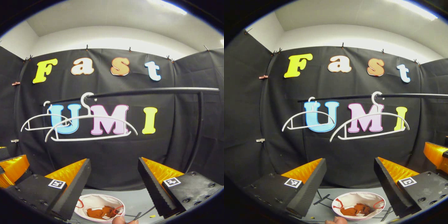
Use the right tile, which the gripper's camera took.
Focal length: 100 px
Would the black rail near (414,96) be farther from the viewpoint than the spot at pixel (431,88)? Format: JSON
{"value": false}
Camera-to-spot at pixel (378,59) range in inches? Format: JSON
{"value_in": 36.1}
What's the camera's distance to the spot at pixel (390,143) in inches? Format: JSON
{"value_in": 34.9}
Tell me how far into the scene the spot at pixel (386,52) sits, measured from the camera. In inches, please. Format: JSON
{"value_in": 38.3}
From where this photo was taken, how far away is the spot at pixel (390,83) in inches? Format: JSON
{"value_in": 36.0}
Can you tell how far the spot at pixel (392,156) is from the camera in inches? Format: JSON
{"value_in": 35.2}
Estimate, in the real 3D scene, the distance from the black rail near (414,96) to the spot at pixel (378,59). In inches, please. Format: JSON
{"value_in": 36.0}
